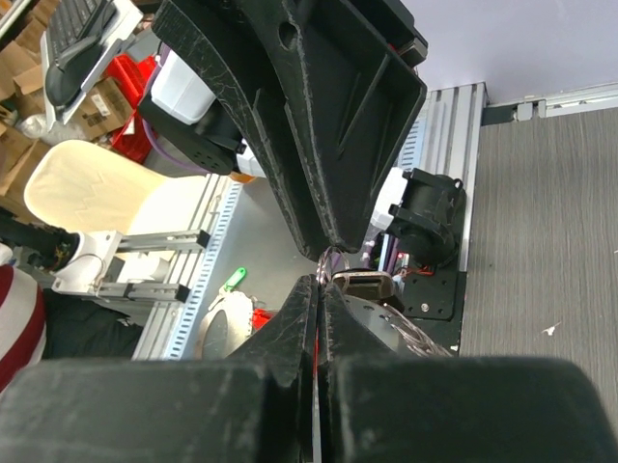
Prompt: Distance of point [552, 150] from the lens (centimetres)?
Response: Roughly 56.4 cm.

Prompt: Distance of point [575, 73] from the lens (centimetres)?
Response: Roughly 61.6 cm.

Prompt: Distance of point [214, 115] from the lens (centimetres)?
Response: Roughly 46.4 cm.

